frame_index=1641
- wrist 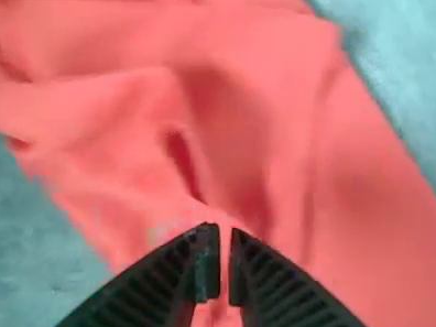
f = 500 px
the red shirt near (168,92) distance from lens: 18.6 cm
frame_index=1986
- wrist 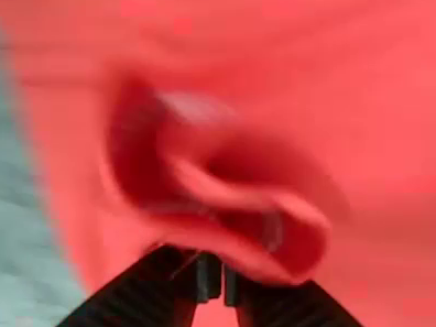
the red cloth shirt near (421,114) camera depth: 11.0 cm
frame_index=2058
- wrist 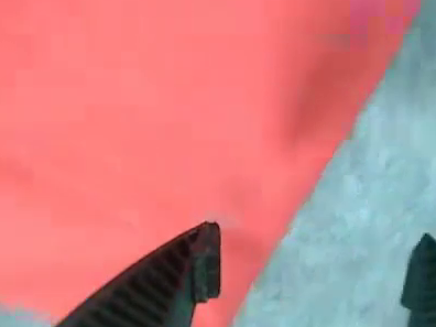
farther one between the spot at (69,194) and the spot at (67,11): The spot at (69,194)
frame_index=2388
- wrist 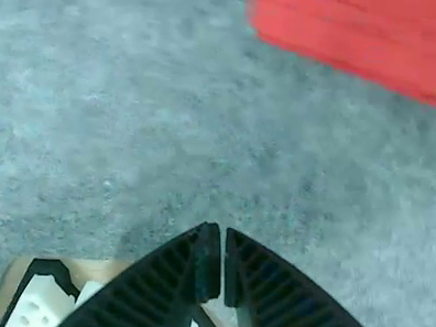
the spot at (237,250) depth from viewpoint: 12.3 cm
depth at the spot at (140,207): 23.2 cm
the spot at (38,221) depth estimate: 24.1 cm
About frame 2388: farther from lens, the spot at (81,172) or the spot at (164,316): The spot at (81,172)
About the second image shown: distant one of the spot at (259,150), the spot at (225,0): The spot at (259,150)
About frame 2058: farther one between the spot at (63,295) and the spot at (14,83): The spot at (63,295)
